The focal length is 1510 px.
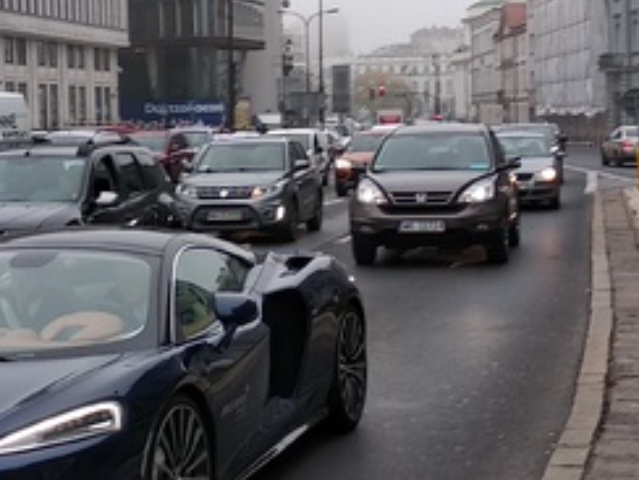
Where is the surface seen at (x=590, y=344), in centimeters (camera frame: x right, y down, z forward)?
(199, 77, 1145)

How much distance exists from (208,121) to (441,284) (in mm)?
55025

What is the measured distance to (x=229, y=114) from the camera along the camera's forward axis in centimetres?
5644

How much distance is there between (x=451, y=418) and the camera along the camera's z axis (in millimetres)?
9108

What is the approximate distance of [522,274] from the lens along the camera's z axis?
1750 cm

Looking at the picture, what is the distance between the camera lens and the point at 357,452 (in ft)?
26.9

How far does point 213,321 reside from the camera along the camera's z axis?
674 cm

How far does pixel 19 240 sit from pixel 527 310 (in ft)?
25.6

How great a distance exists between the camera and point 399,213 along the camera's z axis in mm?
18034

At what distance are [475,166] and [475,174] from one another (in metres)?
0.38

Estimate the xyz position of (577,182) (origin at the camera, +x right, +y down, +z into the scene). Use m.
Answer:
(7.24, -1.65, 43.51)

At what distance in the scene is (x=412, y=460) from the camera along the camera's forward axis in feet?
26.3

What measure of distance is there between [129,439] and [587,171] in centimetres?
4874

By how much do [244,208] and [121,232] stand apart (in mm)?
14075

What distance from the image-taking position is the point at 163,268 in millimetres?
6680

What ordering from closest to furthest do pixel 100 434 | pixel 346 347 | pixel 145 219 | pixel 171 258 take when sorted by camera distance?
pixel 100 434
pixel 171 258
pixel 346 347
pixel 145 219

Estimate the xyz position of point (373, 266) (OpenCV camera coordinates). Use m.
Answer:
(0.64, 0.31, 18.57)

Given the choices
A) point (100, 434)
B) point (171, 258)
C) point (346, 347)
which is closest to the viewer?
point (100, 434)

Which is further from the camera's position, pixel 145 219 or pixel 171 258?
pixel 145 219

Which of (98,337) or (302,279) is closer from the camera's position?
(98,337)

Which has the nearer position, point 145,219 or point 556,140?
point 145,219

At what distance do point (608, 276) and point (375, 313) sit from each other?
3197mm

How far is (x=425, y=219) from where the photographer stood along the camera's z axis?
1792cm
